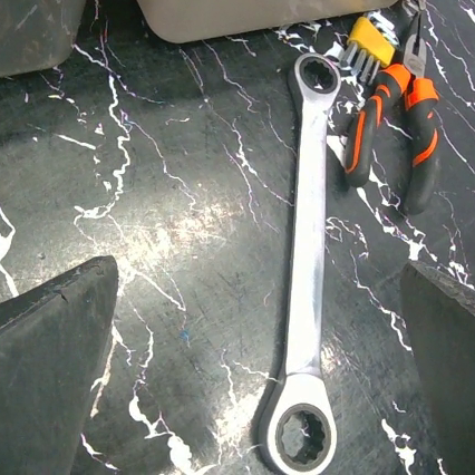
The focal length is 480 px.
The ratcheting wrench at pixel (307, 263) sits 11 cm from the gripper's fingertips.
